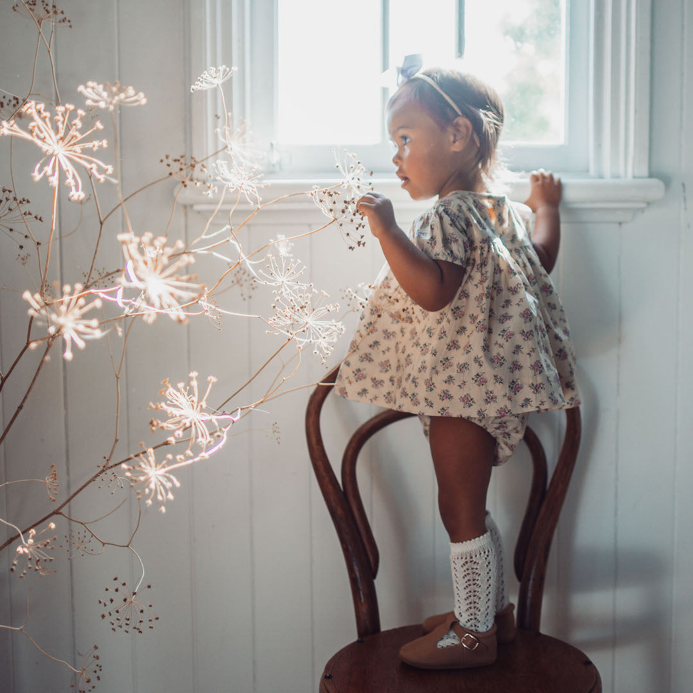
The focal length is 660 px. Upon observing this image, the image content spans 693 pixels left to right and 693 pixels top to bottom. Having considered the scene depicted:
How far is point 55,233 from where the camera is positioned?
1162mm

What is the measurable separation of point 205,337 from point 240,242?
0.60ft

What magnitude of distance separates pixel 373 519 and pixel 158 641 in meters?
0.46

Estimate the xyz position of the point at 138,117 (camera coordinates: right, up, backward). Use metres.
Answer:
(-0.36, 0.40, -1.15)

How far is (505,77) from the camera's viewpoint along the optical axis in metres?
1.27

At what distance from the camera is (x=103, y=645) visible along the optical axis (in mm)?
1222

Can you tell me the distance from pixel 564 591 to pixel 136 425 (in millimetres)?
849

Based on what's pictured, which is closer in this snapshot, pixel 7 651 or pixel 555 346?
pixel 555 346

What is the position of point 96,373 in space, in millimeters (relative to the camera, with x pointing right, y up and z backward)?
(-451, -48, -1190)

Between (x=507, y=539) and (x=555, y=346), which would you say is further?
(x=507, y=539)

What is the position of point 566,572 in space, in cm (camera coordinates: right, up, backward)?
(41, -42, -123)

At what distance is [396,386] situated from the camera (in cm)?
101

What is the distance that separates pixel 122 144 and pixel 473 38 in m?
0.68

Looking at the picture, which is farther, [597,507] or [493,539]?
[597,507]

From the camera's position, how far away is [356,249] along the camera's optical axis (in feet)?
3.85

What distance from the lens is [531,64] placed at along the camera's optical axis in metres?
1.27

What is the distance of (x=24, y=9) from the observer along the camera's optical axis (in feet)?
3.67

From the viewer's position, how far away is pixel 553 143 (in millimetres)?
1280

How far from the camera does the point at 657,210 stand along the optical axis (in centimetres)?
118

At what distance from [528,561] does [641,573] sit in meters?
0.30

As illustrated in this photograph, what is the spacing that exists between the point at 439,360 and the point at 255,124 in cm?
59
